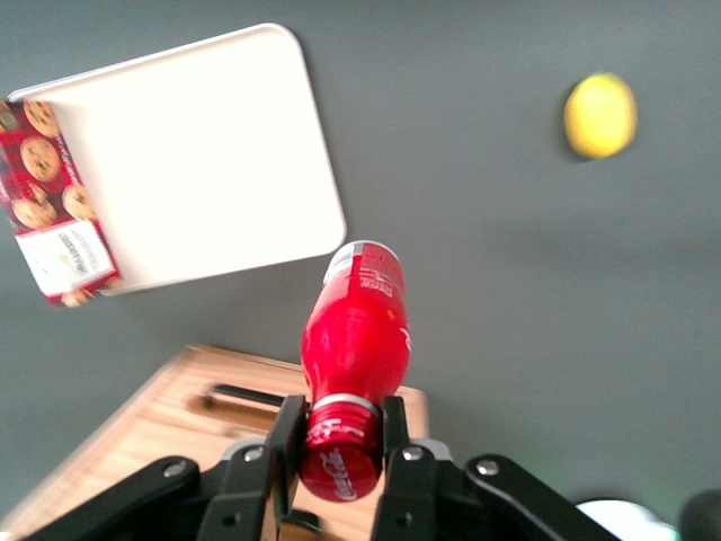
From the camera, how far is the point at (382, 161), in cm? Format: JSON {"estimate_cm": 50.9}
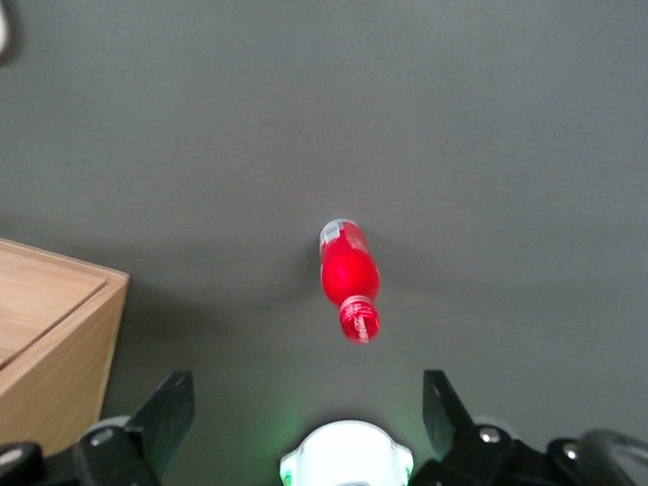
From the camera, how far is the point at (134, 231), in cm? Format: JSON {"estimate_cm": 42.0}
